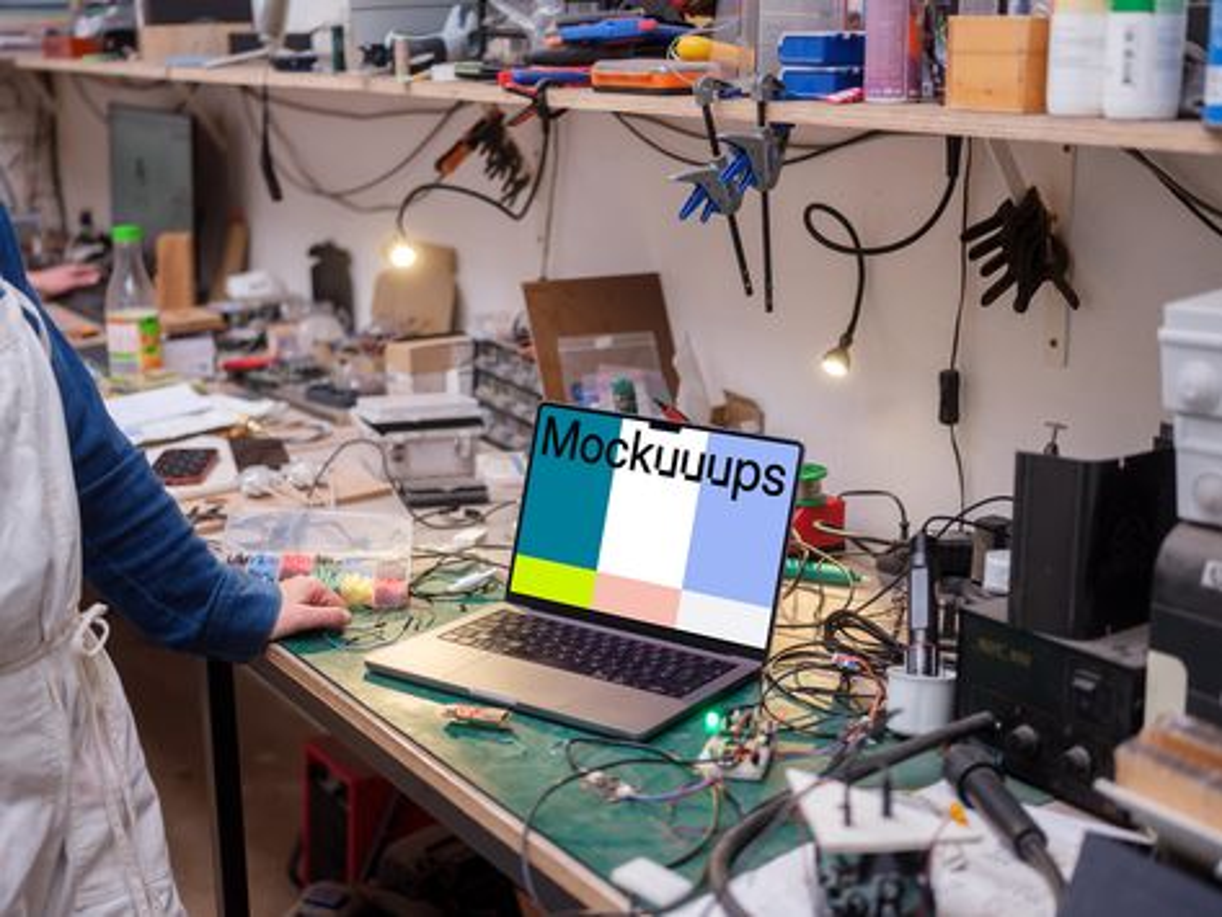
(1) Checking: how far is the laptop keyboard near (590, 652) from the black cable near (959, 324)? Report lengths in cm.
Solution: 59
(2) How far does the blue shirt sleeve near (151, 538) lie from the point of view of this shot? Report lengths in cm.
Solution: 229
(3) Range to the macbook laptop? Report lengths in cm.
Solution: 238
